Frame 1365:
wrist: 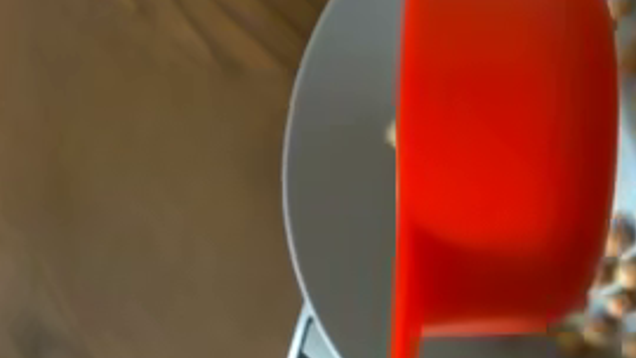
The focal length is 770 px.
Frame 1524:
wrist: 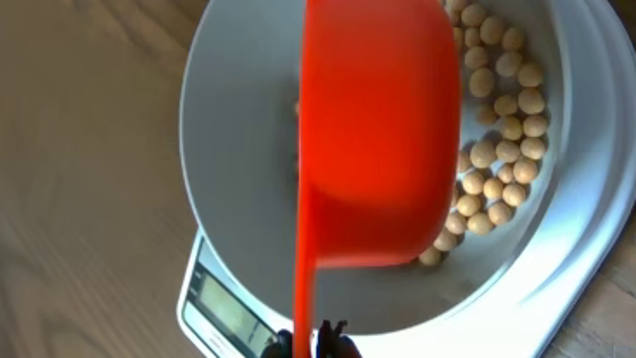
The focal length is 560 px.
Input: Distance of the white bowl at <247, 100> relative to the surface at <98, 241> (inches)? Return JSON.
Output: {"value_in": 8.3}
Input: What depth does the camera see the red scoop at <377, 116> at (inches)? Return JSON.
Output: {"value_in": 3.7}
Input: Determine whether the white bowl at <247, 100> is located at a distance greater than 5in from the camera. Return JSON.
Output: {"value": true}
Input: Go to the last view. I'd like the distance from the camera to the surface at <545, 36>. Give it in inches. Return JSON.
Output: {"value_in": 5.9}
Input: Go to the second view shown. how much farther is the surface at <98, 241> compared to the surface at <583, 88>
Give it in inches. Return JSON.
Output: {"value_in": 8.0}
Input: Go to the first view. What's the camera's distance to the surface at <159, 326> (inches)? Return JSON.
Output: {"value_in": 14.9}
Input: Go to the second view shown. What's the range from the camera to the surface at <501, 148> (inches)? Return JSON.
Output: {"value_in": 6.3}
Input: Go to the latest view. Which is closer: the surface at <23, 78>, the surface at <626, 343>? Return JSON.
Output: {"value": "surface at <626, 343>"}
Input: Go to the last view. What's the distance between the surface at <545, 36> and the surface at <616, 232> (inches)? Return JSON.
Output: {"value_in": 2.6}
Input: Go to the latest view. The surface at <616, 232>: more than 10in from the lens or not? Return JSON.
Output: {"value": false}
